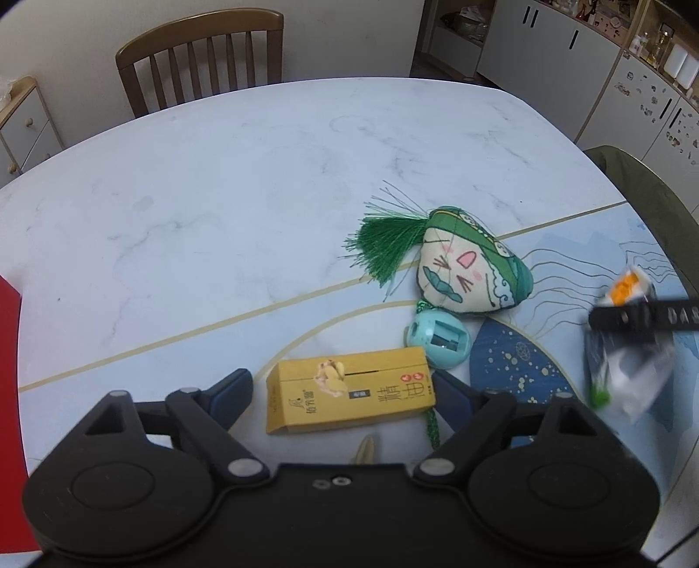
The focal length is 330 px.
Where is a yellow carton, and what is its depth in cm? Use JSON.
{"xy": [343, 391], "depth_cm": 14.1}
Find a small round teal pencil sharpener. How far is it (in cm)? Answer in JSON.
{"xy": [437, 332], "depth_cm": 16.7}
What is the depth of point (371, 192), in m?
0.25
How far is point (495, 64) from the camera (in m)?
1.72
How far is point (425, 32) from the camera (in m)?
2.10
